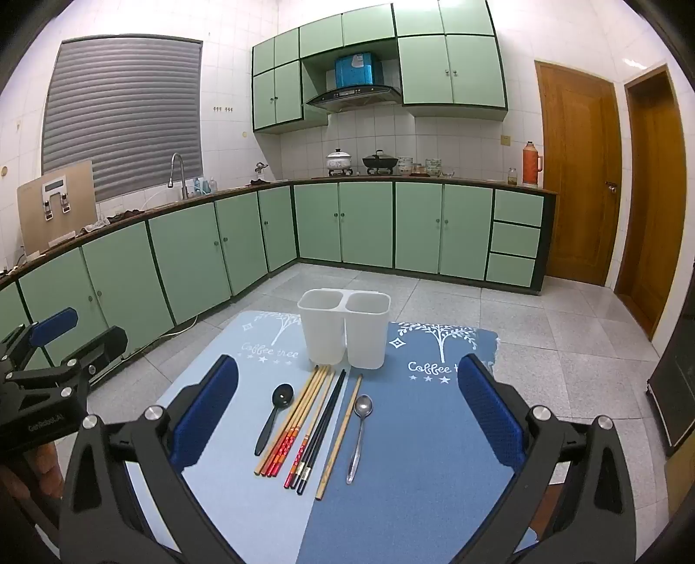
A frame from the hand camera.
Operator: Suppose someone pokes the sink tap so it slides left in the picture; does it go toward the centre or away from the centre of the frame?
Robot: away from the centre
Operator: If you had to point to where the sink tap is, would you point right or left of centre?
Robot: left
